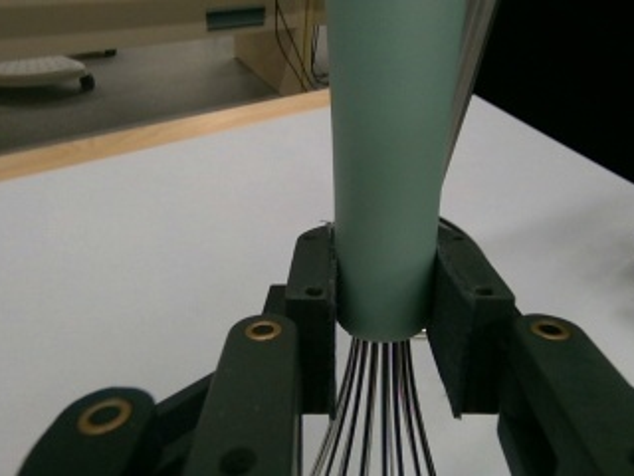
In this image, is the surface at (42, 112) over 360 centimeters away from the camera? No.
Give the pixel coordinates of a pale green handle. (387, 167)
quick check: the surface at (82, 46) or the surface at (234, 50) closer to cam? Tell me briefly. Should be the surface at (82, 46).
